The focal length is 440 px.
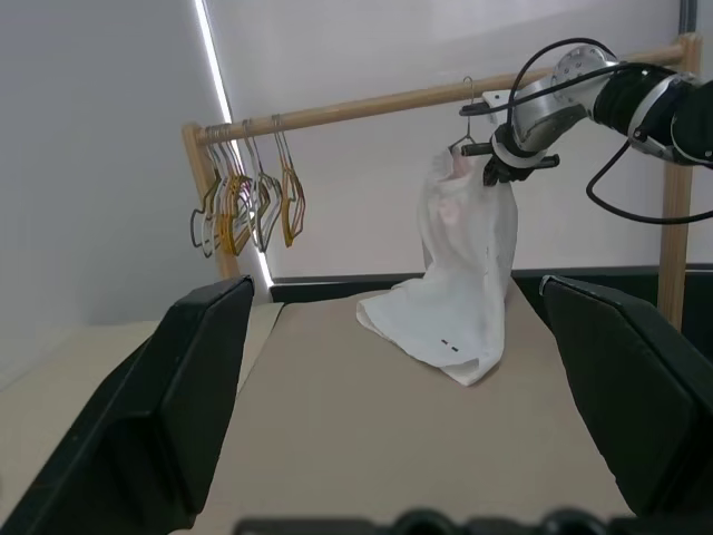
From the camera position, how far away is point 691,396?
0.061 meters

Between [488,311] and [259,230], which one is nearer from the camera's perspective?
[488,311]

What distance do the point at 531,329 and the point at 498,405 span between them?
0.154 meters

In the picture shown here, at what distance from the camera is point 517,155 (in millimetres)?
507

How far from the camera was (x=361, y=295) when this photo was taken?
0.735 metres

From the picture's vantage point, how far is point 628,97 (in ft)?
1.230

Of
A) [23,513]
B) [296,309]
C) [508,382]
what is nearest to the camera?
[23,513]

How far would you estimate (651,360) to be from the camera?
6.8cm

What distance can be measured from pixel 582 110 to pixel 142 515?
1.598 feet

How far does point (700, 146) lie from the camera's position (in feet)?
1.105

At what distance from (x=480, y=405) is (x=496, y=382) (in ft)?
0.129

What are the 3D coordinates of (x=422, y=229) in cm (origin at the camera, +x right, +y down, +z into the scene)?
(10.8, -6.6, 70.7)

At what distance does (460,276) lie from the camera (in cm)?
66.1

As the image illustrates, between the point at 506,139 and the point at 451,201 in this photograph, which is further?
the point at 451,201

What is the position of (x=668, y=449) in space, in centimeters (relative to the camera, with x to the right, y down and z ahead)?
(4.7, 2.7, 6.5)

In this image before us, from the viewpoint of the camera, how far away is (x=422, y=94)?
65.7 cm

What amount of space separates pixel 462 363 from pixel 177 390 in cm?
46.3

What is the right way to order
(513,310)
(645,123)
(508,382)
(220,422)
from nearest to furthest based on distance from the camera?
1. (220,422)
2. (645,123)
3. (508,382)
4. (513,310)

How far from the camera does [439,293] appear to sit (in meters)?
0.678

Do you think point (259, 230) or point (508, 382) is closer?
point (508, 382)

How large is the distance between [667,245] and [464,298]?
0.309m

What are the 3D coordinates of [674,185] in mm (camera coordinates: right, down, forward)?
(443, -117, 599)

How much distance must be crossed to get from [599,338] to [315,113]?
684mm
